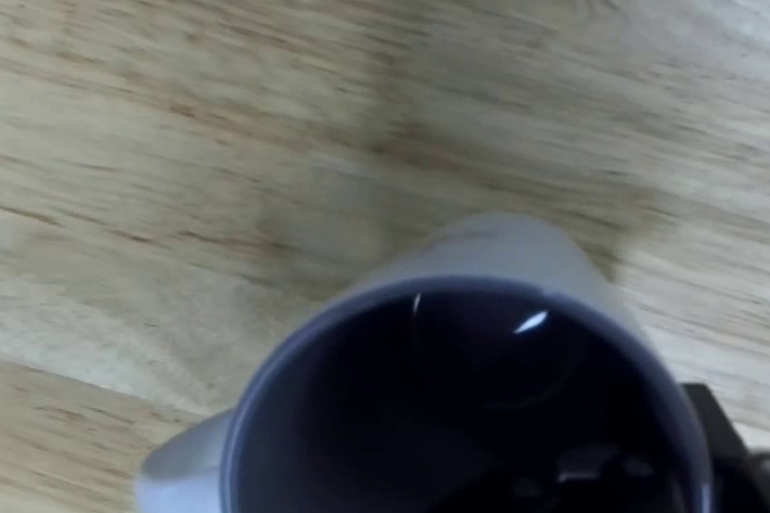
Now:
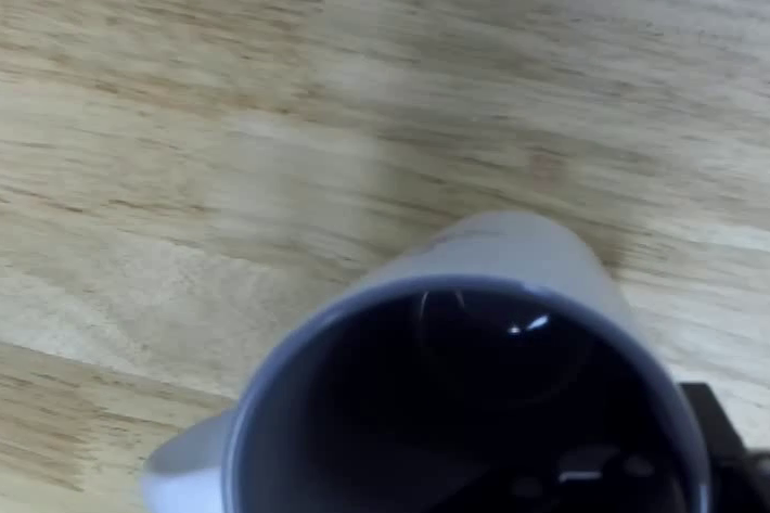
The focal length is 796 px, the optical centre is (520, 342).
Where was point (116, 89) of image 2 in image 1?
[193, 114]
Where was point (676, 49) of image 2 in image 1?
out of view
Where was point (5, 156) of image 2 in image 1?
[64, 178]
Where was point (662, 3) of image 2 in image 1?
out of view
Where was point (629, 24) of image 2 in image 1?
[761, 84]
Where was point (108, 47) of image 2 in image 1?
[187, 67]
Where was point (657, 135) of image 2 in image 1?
out of view
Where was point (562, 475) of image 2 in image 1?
on the gripper
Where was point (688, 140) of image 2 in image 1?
out of view
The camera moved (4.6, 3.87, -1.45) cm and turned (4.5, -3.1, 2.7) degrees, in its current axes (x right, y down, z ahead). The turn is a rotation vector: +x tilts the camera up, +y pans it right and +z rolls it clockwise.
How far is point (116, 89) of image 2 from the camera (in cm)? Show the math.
In image 1: (193, 114)
Lens distortion: small
With the camera's turn undone = (193, 114) rotated by (-4.5, 3.1, -2.7) degrees = (239, 198)
Parallax in x = 239 - 116 = 123 px
Pixels from centre = 239 - 520 = -281 px
Depth = (focal length * move right - pixels from centre * move ahead) / parallax = (796 * 4.6 - (-281) * (-1.45)) / 123 = (3661.6 - 407.45) / 123 = 3254.15 / 123 = 26.5 cm
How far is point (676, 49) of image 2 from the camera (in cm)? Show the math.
In image 1: out of view, so can't triangulate
Depth by eye ~ 25.0 cm
